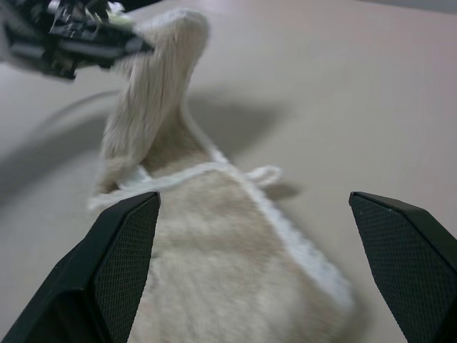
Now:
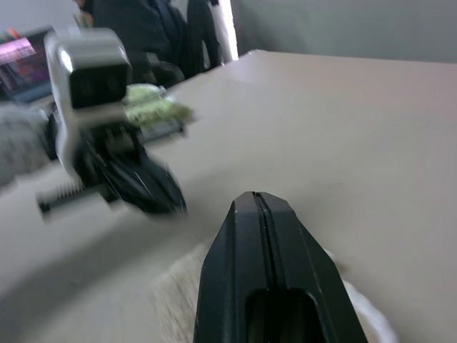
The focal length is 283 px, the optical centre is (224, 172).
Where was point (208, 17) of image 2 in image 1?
out of view
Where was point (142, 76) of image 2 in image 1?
out of view
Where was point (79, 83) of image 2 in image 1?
out of view
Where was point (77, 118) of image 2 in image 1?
out of view
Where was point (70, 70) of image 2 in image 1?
out of view
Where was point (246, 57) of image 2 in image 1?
out of view
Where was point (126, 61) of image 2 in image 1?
out of view
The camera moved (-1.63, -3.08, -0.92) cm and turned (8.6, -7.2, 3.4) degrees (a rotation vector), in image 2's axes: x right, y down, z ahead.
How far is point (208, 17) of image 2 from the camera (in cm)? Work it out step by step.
In image 1: out of view, so can't triangulate
Estimated depth ≈ 89.0 cm
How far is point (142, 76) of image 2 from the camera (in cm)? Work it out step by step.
In image 1: out of view, so can't triangulate
Estimated depth ≈ 21.5 cm
